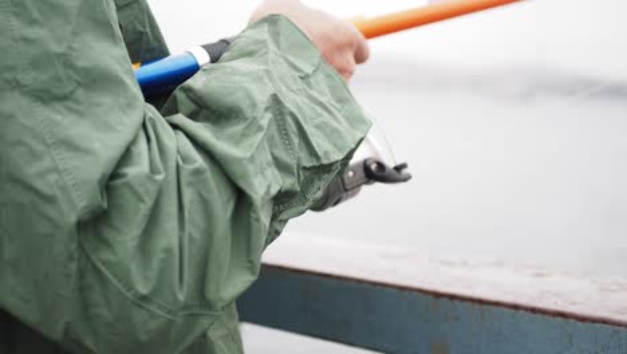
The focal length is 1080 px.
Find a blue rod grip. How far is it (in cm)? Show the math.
Pixel: (166, 74)
Edges: (140, 85), (197, 62)
Apparent span = √((197 - 140)² + (85 - 62)²) = 61 px
Actual span ≈ 6.5 cm
Depth = focal length · actual span / apparent span = 1080 · 6.5 / 61 = 115.1 cm
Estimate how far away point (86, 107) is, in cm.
80.5
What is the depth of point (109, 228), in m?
0.81
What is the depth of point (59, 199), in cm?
78.3
